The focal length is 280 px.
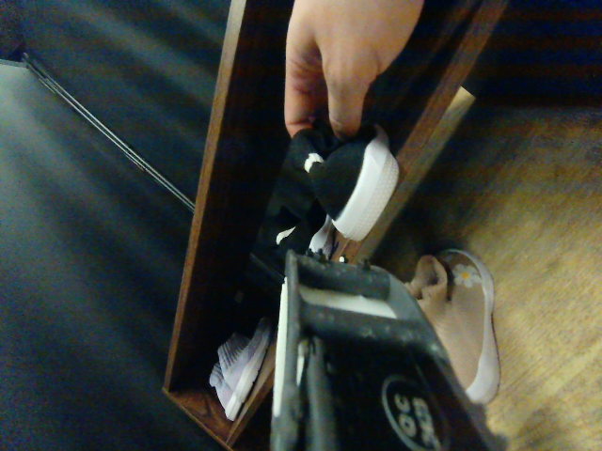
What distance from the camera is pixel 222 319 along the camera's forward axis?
1.206 ft
